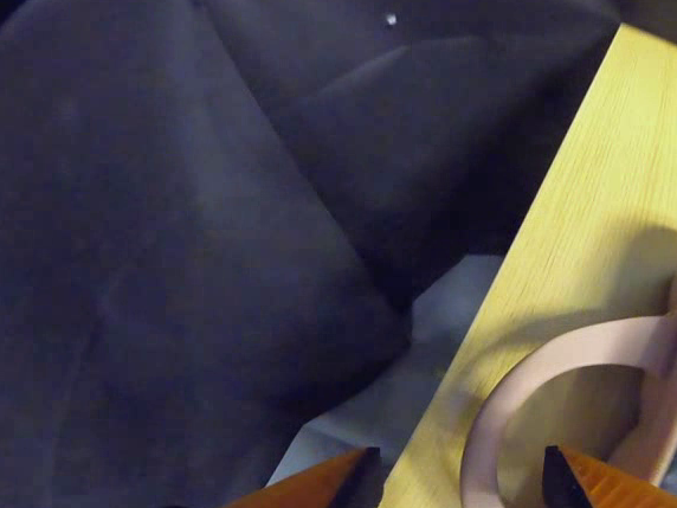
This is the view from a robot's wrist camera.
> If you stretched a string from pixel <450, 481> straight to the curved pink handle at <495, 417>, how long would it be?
5.7 centimetres
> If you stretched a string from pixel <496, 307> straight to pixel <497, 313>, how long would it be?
0.4 centimetres
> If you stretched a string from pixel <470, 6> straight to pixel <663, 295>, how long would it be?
39.8 centimetres
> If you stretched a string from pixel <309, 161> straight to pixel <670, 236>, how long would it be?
33.5 centimetres
